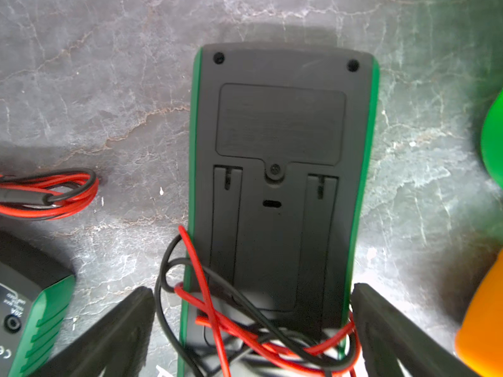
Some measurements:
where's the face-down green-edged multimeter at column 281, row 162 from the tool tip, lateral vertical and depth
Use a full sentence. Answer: The arm brings its fingertips to the face-down green-edged multimeter at column 281, row 162 by translating the gripper 1.3 cm to the right, 5.2 cm up and 2.4 cm forward.
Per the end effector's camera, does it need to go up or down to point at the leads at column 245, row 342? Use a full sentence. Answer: As shown by the wrist cam, the gripper reaches the leads at column 245, row 342 in aim by moving down.
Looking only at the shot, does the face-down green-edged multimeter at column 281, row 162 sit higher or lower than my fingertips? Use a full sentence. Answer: The face-down green-edged multimeter at column 281, row 162 is higher in the shot.
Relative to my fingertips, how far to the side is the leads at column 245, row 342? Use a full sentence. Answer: Compared with the fingertips, the leads at column 245, row 342 sits off to the side by 0.3 cm to the left.
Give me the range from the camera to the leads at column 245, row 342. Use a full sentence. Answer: The leads at column 245, row 342 has a depth from the camera of 9.1 cm.
